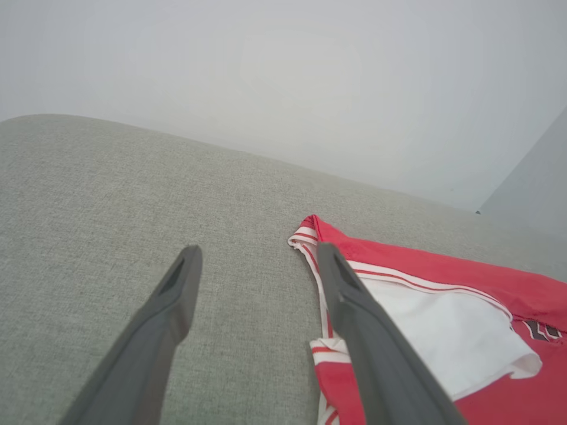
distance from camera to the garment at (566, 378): 9.1 inches
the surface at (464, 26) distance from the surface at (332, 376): 23.5 inches
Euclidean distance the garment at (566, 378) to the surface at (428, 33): 20.4 inches
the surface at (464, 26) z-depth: 19.4 inches
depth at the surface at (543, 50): 20.5 inches
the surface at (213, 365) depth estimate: 6.7 inches
